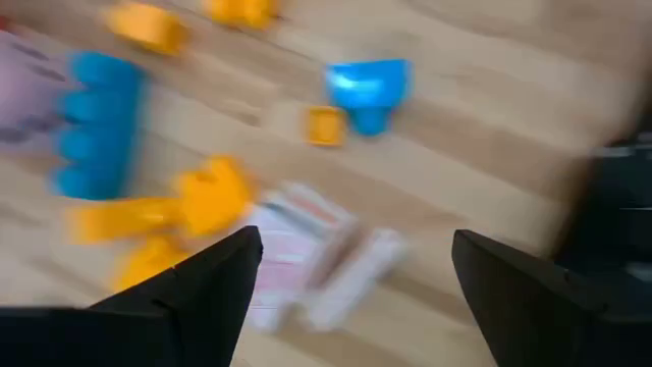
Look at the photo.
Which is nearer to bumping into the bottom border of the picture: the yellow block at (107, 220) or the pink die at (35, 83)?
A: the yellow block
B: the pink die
A
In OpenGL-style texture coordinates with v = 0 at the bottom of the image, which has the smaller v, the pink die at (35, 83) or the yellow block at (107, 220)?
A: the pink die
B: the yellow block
B
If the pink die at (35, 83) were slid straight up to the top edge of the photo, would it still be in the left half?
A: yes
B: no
A
